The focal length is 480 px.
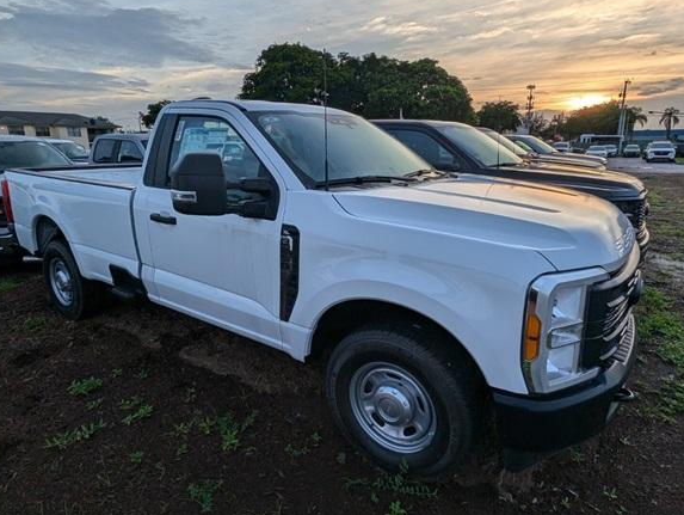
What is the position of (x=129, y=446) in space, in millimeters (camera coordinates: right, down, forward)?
(-1240, 1101, 2843)

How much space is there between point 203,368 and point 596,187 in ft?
15.0

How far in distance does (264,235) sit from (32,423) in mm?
1965

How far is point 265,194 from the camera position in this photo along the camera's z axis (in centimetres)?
274

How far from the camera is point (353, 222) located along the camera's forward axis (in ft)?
7.90

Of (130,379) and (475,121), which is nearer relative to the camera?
(130,379)

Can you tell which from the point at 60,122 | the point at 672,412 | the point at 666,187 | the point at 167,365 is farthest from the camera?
the point at 60,122

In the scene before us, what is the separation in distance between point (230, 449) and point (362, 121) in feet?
8.54

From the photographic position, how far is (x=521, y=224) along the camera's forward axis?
85.6 inches

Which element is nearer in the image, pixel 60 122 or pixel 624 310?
pixel 624 310

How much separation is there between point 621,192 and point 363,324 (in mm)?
3990

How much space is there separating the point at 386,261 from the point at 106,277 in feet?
9.42

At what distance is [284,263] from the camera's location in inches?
106

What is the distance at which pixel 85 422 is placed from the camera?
309cm

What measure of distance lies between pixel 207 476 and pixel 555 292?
200 cm

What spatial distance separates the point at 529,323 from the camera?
1.91 meters

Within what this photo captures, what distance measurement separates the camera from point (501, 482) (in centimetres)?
249

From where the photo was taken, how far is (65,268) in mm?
4642

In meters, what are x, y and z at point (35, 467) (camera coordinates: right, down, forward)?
(-1.69, 1.16, 2.70)

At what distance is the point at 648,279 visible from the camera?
5684 millimetres

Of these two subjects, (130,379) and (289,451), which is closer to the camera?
(289,451)

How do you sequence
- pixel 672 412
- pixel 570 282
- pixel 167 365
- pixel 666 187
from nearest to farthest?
pixel 570 282, pixel 672 412, pixel 167 365, pixel 666 187

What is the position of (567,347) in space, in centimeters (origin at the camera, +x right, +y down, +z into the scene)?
(94, 37, 200)
